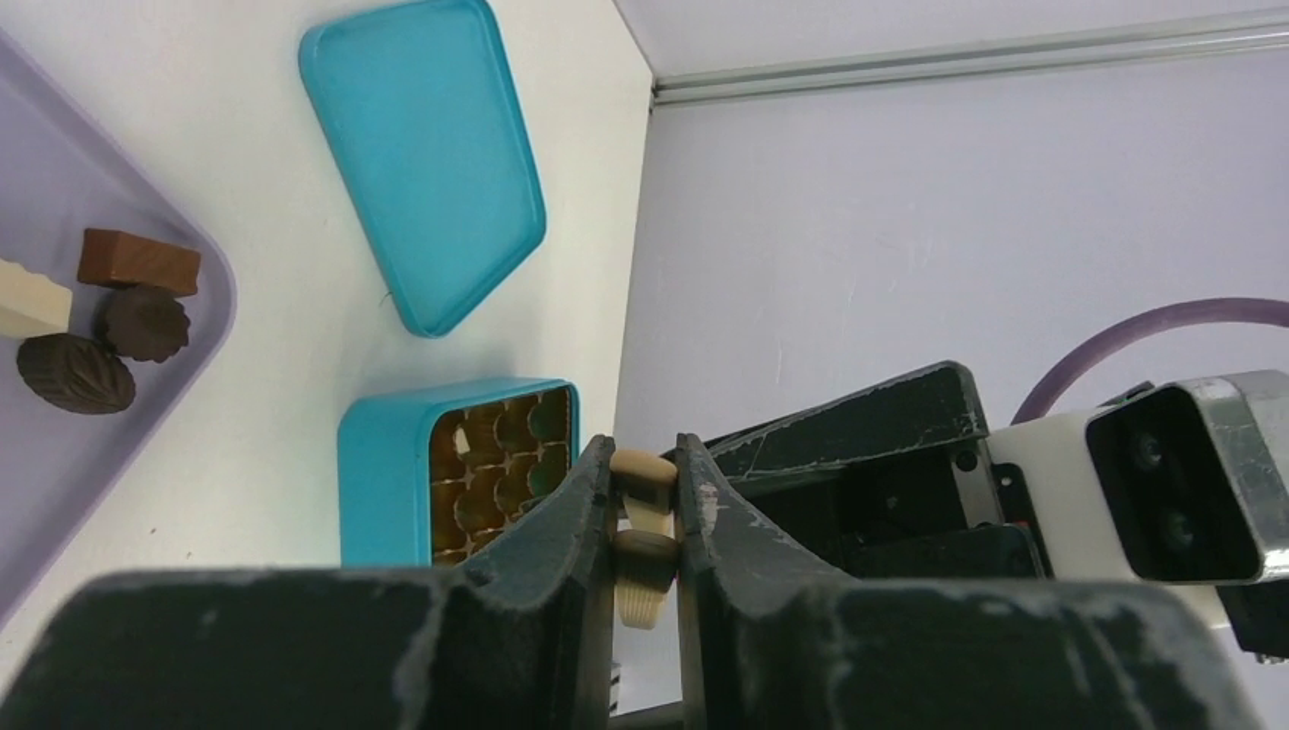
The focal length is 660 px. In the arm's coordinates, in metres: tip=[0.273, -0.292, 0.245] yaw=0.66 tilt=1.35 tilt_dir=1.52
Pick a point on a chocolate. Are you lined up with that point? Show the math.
Chocolate: pixel (78, 376)
Where the gripper would land if lowered vertically: (9, 414)
Offset right in the picture ~ 0.012 m
Offset up in the picture ~ 0.012 m
Picture right, in the arm's axes = (cos(yaw), sin(yaw)) = (cos(0.66), sin(0.66)) = (0.790, 0.613)
Picture up, in the arm's axes = (-sin(yaw), cos(yaw)) = (-0.613, 0.790)
Move = offset right * picture right + offset up * picture up = 0.012 * (0.790, 0.613) + 0.012 * (-0.613, 0.790) = (0.002, 0.017) m
Goal = tip + move = (0.273, -0.292) + (0.002, 0.017) = (0.275, -0.275) m
Length of the move = sqrt(0.002**2 + 0.017**2) = 0.017 m
Lined up (within 0.02 m)? 0.017 < 0.02, so yes
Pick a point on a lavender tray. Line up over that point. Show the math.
Lavender tray: pixel (73, 186)
Where the gripper would land if lowered vertically: (9, 414)
Offset right in the picture ~ 0.020 m
Offset up in the picture ~ 0.081 m
Picture right, in the arm's axes = (cos(yaw), sin(yaw)) = (cos(0.66), sin(0.66)) = (0.790, 0.613)
Picture up, in the arm's axes = (-sin(yaw), cos(yaw)) = (-0.613, 0.790)
Move = offset right * picture right + offset up * picture up = 0.020 * (0.790, 0.613) + 0.081 * (-0.613, 0.790) = (-0.034, 0.076) m
Goal = tip + move = (0.273, -0.292) + (-0.034, 0.076) = (0.239, -0.216) m
Length of the move = sqrt((-0.034)**2 + 0.076**2) = 0.083 m
Lined up before moving (within 0.02 m)? 0.083 >= 0.02, so no
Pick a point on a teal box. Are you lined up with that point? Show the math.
Teal box: pixel (386, 425)
Where the gripper would land if lowered vertically: (9, 414)
Offset right in the picture ~ 0.146 m
Offset up in the picture ~ -0.022 m
Picture right, in the arm's axes = (cos(yaw), sin(yaw)) = (cos(0.66), sin(0.66)) = (0.790, 0.613)
Picture up, in the arm's axes = (-sin(yaw), cos(yaw)) = (-0.613, 0.790)
Move = offset right * picture right + offset up * picture up = 0.146 * (0.790, 0.613) + (-0.022) * (-0.613, 0.790) = (0.129, 0.072) m
Goal = tip + move = (0.273, -0.292) + (0.129, 0.072) = (0.402, -0.220) m
Length of the move = sqrt(0.129**2 + 0.072**2) = 0.148 m
Lined up (within 0.02 m)? 0.148 >= 0.02, so no
